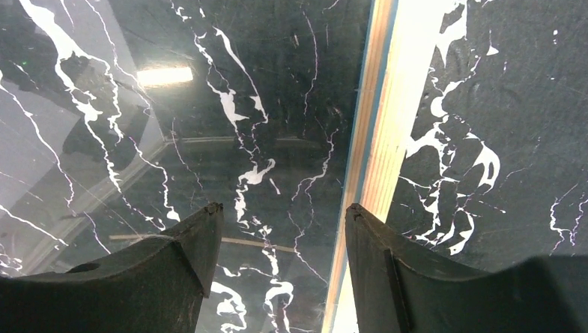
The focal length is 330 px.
d(point (0, 67), point (119, 328)) (mm):
137
measured depth of point (119, 328) (mm):
63
greater camera distance (point (232, 195), point (135, 123)):
point (232, 195)
camera range to point (432, 193) (mm):
169
